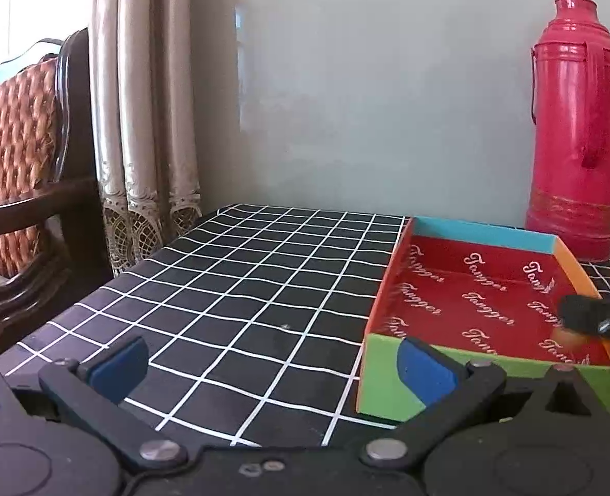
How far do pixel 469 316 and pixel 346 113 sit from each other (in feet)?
1.377

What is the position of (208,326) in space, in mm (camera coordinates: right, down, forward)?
(-79, 64, 307)

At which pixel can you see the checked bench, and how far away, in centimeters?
[259,291], 36.7 centimeters

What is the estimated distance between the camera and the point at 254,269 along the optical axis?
0.415 metres

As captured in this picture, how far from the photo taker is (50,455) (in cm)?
4.8

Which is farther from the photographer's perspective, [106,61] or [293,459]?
[106,61]

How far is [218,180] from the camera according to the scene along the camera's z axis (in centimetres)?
72.4

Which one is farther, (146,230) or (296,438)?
(146,230)

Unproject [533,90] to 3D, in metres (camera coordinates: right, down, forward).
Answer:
(0.340, -0.228, 0.460)

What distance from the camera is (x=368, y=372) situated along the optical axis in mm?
200

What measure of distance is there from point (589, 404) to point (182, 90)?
0.675 m

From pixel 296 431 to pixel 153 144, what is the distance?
0.543m

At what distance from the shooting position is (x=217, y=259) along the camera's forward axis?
441 mm

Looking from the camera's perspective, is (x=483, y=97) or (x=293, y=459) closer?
(x=293, y=459)

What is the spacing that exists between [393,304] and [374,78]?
0.410 metres

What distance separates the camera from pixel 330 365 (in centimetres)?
25.9

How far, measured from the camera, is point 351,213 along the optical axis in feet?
2.019

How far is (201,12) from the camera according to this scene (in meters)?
0.625
